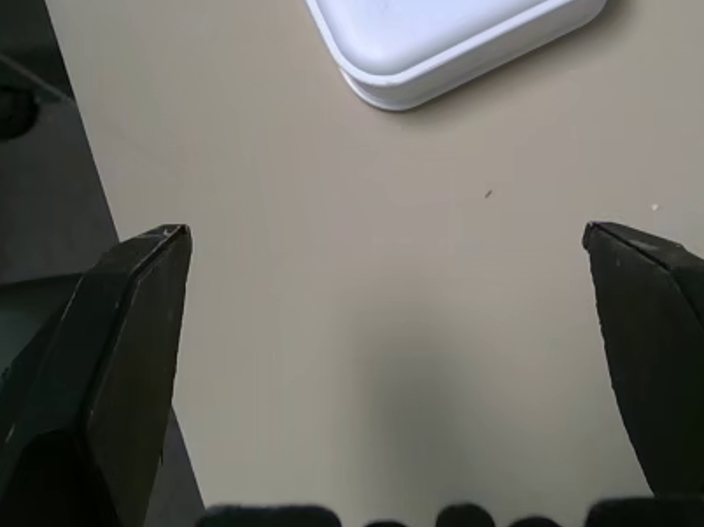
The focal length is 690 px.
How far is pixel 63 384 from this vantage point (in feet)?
0.27

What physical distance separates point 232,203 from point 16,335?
0.699 ft

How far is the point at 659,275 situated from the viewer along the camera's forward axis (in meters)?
0.10

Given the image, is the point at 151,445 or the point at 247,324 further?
the point at 247,324

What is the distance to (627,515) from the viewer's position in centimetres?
6.4

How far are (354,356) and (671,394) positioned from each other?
115 mm

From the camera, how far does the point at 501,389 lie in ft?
0.64

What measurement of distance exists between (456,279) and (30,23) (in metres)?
0.36

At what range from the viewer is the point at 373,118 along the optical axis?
0.21 metres

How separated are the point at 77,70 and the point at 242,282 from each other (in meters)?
0.10

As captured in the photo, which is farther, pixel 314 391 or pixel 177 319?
pixel 314 391

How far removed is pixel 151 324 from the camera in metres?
0.10

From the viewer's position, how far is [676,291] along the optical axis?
95 mm

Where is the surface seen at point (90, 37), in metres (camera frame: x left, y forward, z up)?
(0.091, 0.231, 0.078)

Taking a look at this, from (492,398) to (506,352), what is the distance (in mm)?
13

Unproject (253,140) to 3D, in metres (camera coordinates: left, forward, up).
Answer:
(0.031, 0.217, 0.039)

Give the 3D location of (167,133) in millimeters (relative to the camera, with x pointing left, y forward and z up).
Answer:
(60, 222, 42)

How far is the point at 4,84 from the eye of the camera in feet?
1.45

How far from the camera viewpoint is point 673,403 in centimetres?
9.5

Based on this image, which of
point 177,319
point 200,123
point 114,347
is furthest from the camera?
point 200,123

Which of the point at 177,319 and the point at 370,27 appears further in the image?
the point at 370,27

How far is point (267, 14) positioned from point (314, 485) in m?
0.15

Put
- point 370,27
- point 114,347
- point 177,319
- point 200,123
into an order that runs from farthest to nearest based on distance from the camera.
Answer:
point 200,123, point 370,27, point 177,319, point 114,347
